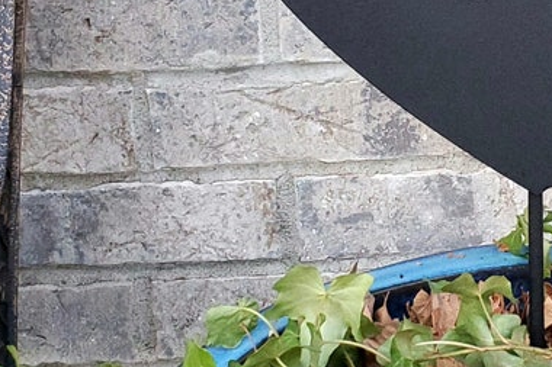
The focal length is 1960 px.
Prompt: Point (73, 29) or the metal stake: which one is nearer the camera? Reply in plain English.
Response: The metal stake is closer to the camera.

Prompt: Tell me the distance from the camera to point (144, 15). I need it in metres. Round it. Reply in plain English.
Response: 1.3 m or so.

Prompt: Is the camera more than 2.2 m away from point (48, 90)?
Response: No.

Prompt: Please tell me the depth of point (66, 244) as seen from the camera. I need it in metres. Round it. Reply in plain English.
Response: Approximately 1.4 m.

Prompt: What's the as-the-crow-flies distance from point (144, 15) to the metal stake at pixel (535, 269)? I need it in metres. Round it. Reply in plain English.
Response: approx 0.5 m

